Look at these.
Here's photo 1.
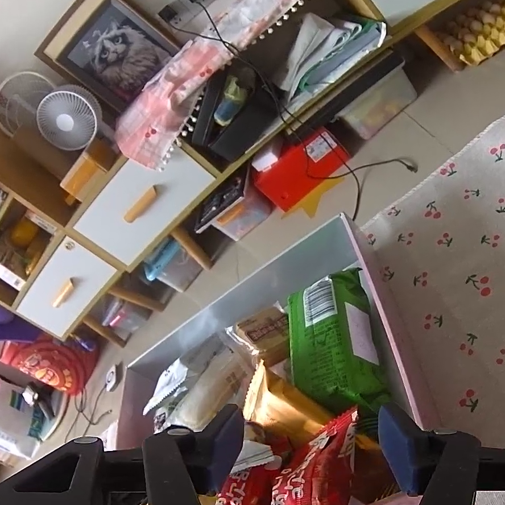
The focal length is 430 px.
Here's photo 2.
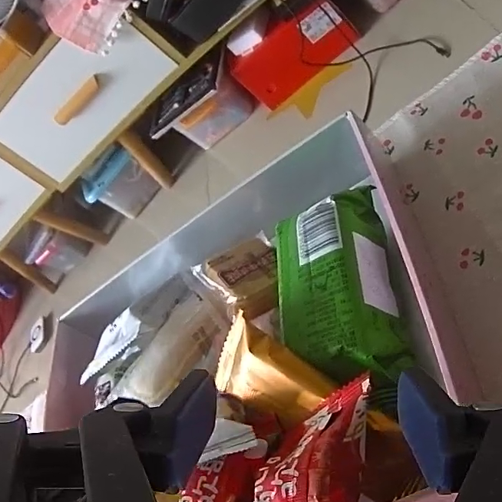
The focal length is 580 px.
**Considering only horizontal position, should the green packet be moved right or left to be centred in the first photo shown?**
Left.

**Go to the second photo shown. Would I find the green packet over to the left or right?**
Right.

